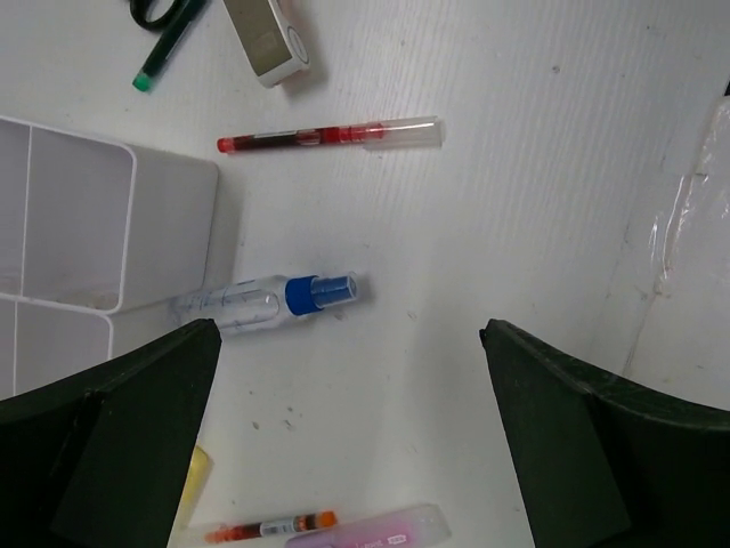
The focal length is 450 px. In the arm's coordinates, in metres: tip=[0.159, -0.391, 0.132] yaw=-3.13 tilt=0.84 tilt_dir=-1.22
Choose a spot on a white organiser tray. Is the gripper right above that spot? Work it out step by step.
White organiser tray: at (105, 219)
Spot straight below the gripper: (430, 287)
Error right in the image ≈ -0.195 m
Error up in the image ≈ 0.041 m
Image right, in the arm's axes = (cos(yaw), sin(yaw)) = (cos(-3.13), sin(-3.13)) = (-1.000, -0.012)
Image up, in the arm's axes = (-sin(yaw), cos(yaw)) = (0.012, -1.000)
Move = error right * image right + error up * image up = -0.195 * (-1.000, -0.012) + 0.041 * (0.012, -1.000) = (0.195, -0.039) m
New position = tip + move = (0.159, -0.391) + (0.195, -0.039) = (0.354, -0.430) m
Length of the move = sqrt(0.195^2 + (-0.039)^2) = 0.199 m
Lined up (within 0.02 m)? 0.199 >= 0.02, so no
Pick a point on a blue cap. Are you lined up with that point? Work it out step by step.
Blue cap: at (310, 293)
Spot straight below the gripper: (430, 287)
Error right in the image ≈ -0.065 m
Error up in the image ≈ -0.003 m
Image right, in the arm's axes = (cos(yaw), sin(yaw)) = (cos(-3.13), sin(-3.13)) = (-1.000, -0.012)
Image up, in the arm's axes = (-sin(yaw), cos(yaw)) = (0.012, -1.000)
Move = error right * image right + error up * image up = -0.065 * (-1.000, -0.012) + (-0.003) * (0.012, -1.000) = (0.065, 0.004) m
New position = tip + move = (0.159, -0.391) + (0.065, 0.004) = (0.224, -0.387) m
Length of the move = sqrt(0.065^2 + 0.004^2) = 0.065 m
Lined up (within 0.02 m)? 0.065 >= 0.02, so no
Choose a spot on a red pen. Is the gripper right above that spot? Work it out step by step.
Red pen: at (412, 131)
Spot straight below the gripper: (430, 287)
Error right in the image ≈ -0.009 m
Error up in the image ≈ 0.087 m
Image right, in the arm's axes = (cos(yaw), sin(yaw)) = (cos(-3.13), sin(-3.13)) = (-1.000, -0.012)
Image up, in the arm's axes = (-sin(yaw), cos(yaw)) = (0.012, -1.000)
Move = error right * image right + error up * image up = -0.009 * (-1.000, -0.012) + 0.087 * (0.012, -1.000) = (0.010, -0.087) m
New position = tip + move = (0.159, -0.391) + (0.010, -0.087) = (0.169, -0.478) m
Length of the move = sqrt(0.010^2 + (-0.087)^2) = 0.088 m
Lined up (within 0.02 m)? 0.088 >= 0.02, so no
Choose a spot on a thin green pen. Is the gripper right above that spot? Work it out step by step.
Thin green pen: at (148, 74)
Spot straight below the gripper: (430, 287)
Error right in the image ≈ -0.189 m
Error up in the image ≈ 0.138 m
Image right, in the arm's axes = (cos(yaw), sin(yaw)) = (cos(-3.13), sin(-3.13)) = (-1.000, -0.012)
Image up, in the arm's axes = (-sin(yaw), cos(yaw)) = (0.012, -1.000)
Move = error right * image right + error up * image up = -0.189 * (-1.000, -0.012) + 0.138 * (0.012, -1.000) = (0.191, -0.136) m
New position = tip + move = (0.159, -0.391) + (0.191, -0.136) = (0.350, -0.527) m
Length of the move = sqrt(0.191^2 + (-0.136)^2) = 0.234 m
Lined up (within 0.02 m)? 0.234 >= 0.02, so no
